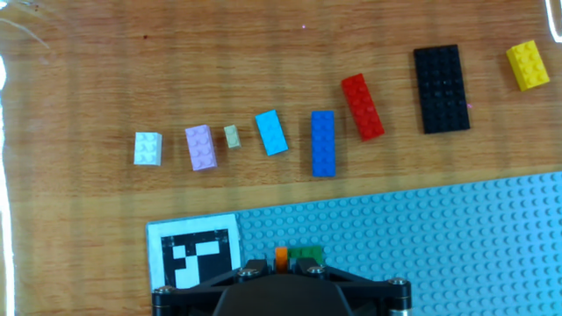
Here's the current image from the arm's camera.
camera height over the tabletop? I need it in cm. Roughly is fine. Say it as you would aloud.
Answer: thirty centimetres
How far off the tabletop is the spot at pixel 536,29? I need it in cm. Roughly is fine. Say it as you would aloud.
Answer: zero centimetres
